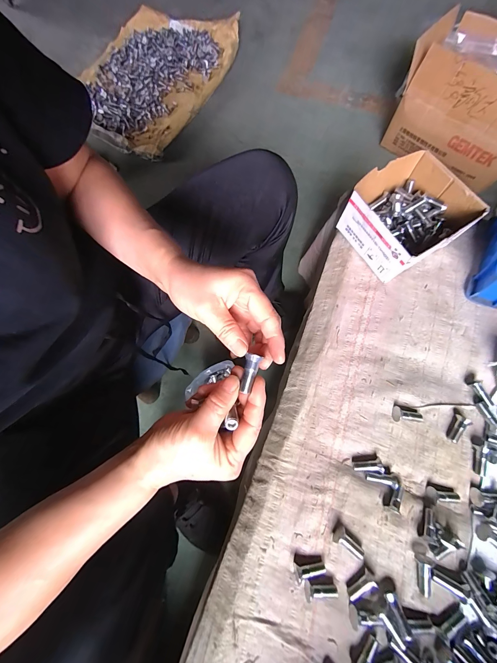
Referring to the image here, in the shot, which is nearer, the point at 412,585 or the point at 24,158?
the point at 24,158

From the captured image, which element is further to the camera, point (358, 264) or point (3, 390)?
point (358, 264)

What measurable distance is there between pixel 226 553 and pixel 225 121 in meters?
1.217

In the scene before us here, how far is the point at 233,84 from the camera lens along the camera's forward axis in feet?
3.350

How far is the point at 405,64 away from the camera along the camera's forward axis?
3.104 feet

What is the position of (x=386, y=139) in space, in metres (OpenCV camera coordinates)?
(0.448, -0.629, 0.881)

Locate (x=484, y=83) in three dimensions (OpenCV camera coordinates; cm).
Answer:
(58.3, -61.7, 66.5)

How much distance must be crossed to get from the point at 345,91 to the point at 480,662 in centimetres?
146.3

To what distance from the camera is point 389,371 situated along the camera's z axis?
407 mm

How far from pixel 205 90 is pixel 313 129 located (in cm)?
45.2

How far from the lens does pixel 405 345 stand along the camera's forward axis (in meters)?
0.418

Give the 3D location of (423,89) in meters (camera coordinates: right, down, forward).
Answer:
(0.483, -0.669, 0.739)

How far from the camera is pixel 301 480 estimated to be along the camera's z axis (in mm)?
365

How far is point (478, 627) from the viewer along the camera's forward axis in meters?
0.323

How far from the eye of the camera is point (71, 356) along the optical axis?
29.7 centimetres

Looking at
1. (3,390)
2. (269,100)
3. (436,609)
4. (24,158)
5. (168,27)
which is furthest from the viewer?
(168,27)

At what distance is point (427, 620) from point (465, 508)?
12.8 cm

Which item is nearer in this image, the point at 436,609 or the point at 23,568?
the point at 23,568

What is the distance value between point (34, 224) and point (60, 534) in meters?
0.229

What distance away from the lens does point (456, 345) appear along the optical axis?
0.414 meters

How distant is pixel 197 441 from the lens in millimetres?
220

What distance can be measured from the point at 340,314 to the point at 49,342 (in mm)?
363

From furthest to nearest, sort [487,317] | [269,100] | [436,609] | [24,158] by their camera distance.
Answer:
[269,100] → [487,317] → [436,609] → [24,158]
